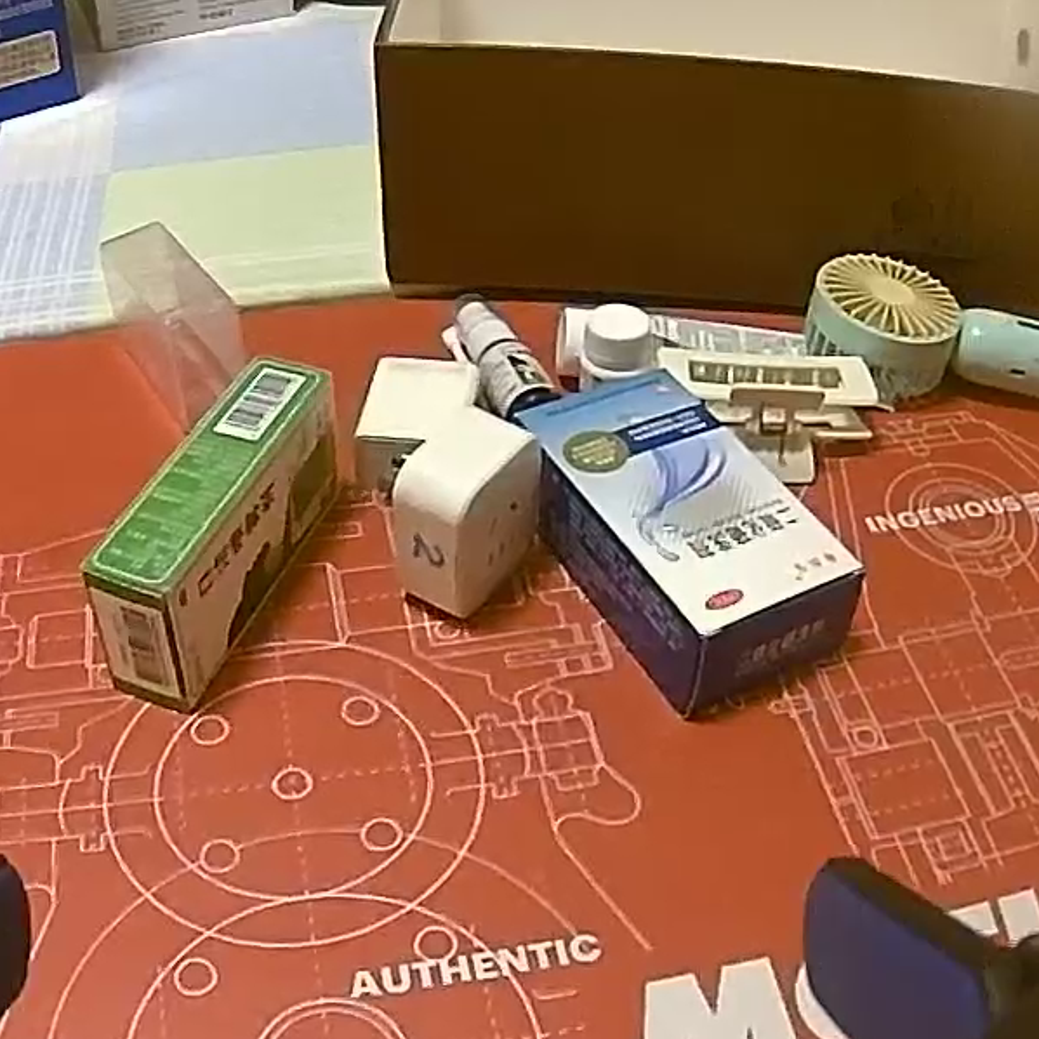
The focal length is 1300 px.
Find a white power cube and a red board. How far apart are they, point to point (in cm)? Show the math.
White power cube: pixel (459, 509), depth ≈ 39.6 cm
Red board: pixel (431, 916), depth ≈ 35.3 cm
Offset across the image ≈ 11.5 cm
Depth offset = 39.6 - 35.3 = 4.3 cm
Straight-line distance = sqrt(offset across the image^2 + depth offset^2) = sqrt(11.5^2 + 4.3^2) = 12.3 cm
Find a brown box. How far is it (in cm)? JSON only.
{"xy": [692, 101], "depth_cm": 49.0}
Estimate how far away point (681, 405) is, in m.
0.449
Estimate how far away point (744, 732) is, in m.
0.396
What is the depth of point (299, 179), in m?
0.650
